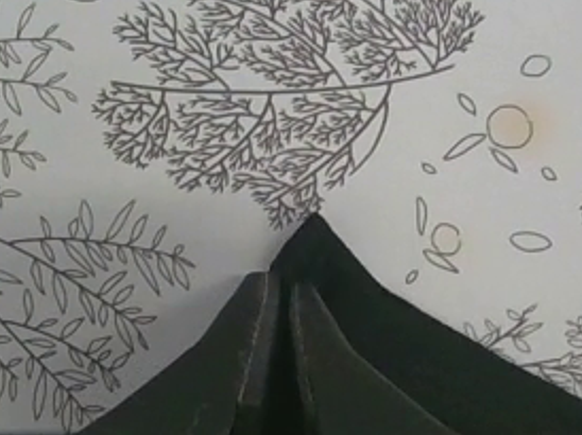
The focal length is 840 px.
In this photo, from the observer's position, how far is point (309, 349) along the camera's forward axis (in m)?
0.106

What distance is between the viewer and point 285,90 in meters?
0.159

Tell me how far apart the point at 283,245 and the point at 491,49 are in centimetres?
5.6

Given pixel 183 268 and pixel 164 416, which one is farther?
pixel 183 268

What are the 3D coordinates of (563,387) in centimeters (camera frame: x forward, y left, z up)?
(15.7, -5.1, -3.2)

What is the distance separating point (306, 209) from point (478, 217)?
3.3cm

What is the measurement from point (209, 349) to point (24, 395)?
5.8cm

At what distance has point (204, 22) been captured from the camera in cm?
15.9

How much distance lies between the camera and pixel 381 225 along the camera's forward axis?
0.516ft

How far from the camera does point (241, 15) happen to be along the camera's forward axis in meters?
0.159

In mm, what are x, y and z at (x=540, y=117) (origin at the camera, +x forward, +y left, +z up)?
(163, -49, 20)

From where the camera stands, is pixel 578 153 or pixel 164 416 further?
pixel 578 153

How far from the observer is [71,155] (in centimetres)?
15.4

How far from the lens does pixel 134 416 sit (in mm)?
85

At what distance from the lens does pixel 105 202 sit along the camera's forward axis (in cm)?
15.3

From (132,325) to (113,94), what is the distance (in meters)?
0.043

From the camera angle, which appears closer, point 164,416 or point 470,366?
point 164,416

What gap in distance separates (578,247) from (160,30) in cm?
9.0

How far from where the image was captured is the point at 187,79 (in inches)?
6.19

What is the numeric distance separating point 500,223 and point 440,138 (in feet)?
0.065

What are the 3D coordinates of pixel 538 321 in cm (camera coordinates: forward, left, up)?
(15.8, -4.7, -2.0)
